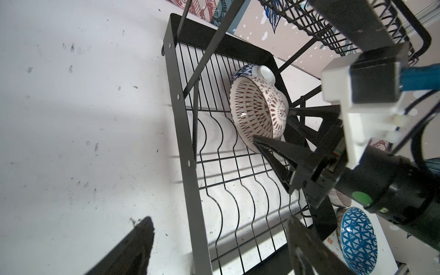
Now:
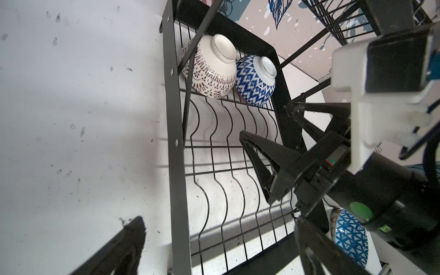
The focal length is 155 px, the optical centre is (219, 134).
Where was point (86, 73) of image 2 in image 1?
[98, 94]
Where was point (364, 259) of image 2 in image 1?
[373, 258]
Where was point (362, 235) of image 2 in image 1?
[371, 234]
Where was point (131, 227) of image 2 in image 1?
[141, 227]
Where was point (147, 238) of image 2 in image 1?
[156, 239]
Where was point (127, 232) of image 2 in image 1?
[138, 233]
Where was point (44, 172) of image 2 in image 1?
[65, 184]
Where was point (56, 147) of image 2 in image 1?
[75, 162]
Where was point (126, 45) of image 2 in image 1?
[131, 65]
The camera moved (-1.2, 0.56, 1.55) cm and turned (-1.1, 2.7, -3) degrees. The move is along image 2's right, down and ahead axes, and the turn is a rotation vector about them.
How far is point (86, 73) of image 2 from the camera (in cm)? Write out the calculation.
Match in image 1: (98, 94)
Lens distortion: small, but non-square pixels can throw off triangulation
Depth by eye ≈ 20.4 cm
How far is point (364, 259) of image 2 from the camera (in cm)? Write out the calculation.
Match in image 1: (373, 258)
Lens distortion: small, but non-square pixels can throw off triangulation
Depth by eye ≈ 33.1 cm
